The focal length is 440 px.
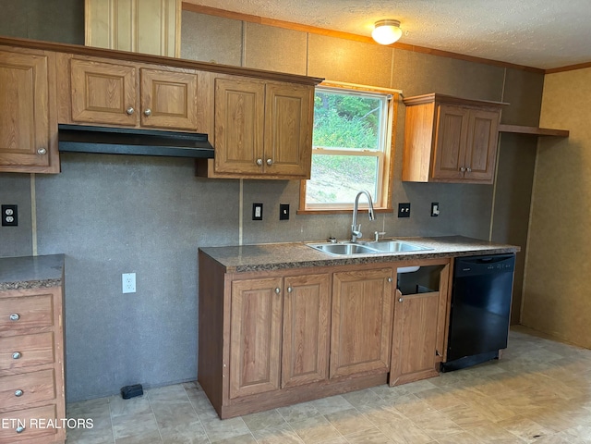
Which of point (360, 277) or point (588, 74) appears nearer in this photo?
point (360, 277)

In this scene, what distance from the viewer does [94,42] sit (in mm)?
2361

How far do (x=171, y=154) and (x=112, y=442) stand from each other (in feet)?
5.09

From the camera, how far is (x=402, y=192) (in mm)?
3648

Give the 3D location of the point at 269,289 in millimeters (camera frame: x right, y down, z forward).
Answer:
(-153, 389, 2559)

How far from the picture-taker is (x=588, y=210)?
387 centimetres

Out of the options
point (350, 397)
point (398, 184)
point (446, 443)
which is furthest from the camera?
point (398, 184)

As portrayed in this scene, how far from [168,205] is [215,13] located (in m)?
1.27

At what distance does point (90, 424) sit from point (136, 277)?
0.86 metres

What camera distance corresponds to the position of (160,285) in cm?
287

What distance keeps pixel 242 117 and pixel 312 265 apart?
992 millimetres

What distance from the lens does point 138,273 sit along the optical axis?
2.81m

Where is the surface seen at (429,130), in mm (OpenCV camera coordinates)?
(1018, -689, 3336)

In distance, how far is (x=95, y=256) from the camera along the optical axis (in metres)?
2.69

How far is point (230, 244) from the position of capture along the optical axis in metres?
3.04

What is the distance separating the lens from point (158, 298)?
288cm

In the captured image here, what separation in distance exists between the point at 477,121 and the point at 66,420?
3.43 metres

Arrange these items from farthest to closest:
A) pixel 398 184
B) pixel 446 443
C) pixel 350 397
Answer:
pixel 398 184
pixel 350 397
pixel 446 443

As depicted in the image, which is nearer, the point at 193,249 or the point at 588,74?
the point at 193,249

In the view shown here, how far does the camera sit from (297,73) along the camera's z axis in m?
3.15

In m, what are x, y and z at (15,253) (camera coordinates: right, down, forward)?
(-1.59, 0.18, 2.49)

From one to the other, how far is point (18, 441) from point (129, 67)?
76.2 inches

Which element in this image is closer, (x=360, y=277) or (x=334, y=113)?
(x=360, y=277)
